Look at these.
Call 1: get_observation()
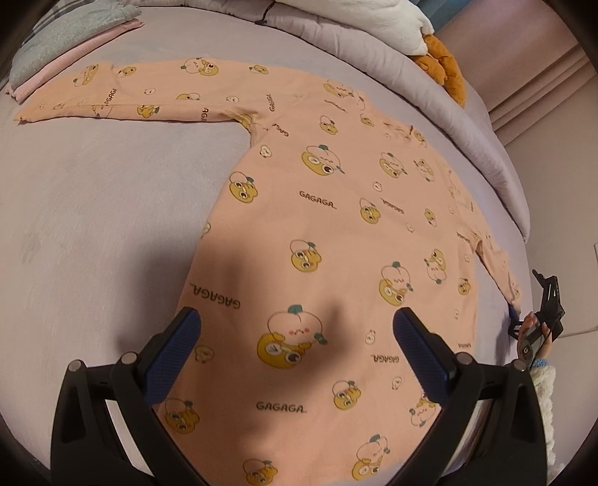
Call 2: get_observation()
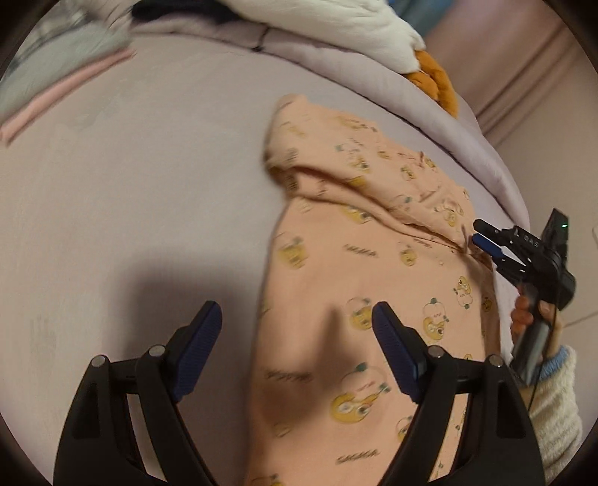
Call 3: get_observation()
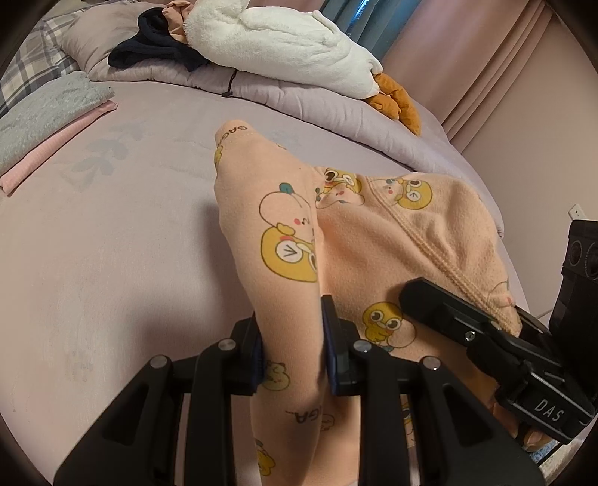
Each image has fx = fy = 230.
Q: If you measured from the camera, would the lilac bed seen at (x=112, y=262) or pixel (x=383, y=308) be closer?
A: pixel (x=383, y=308)
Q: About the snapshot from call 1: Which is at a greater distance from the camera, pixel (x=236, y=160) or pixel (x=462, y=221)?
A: pixel (x=462, y=221)
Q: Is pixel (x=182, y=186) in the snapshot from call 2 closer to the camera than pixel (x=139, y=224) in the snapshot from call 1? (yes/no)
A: no
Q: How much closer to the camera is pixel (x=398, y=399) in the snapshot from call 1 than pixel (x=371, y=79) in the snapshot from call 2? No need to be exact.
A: 7 in
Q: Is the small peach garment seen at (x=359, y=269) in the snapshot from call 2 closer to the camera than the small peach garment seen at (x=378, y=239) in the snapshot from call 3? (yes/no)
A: no
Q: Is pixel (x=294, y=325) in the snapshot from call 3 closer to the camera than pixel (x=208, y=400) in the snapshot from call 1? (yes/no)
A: yes
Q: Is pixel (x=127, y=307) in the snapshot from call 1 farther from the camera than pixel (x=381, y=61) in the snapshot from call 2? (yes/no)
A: no
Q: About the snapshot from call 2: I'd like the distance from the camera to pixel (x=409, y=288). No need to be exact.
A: 7 in
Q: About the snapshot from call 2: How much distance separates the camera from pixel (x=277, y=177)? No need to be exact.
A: 7 in
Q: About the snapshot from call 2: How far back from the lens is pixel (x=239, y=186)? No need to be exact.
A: 6 in
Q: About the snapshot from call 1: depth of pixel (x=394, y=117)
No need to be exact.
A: 12 in
